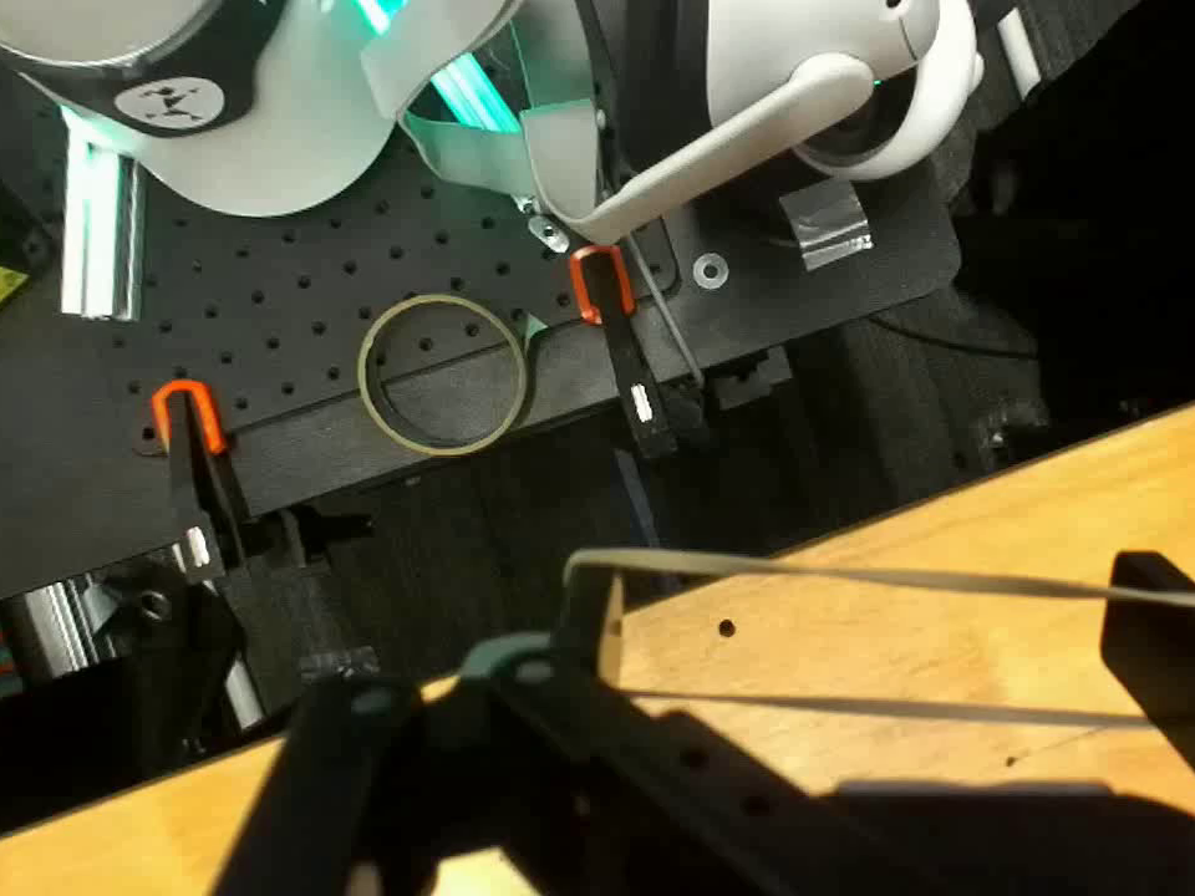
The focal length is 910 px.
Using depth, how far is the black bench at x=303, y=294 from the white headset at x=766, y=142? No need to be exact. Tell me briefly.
Looks like 30 cm.

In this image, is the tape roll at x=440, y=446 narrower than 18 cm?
Yes.

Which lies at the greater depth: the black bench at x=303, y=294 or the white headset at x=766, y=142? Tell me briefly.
The black bench, it's more distant.

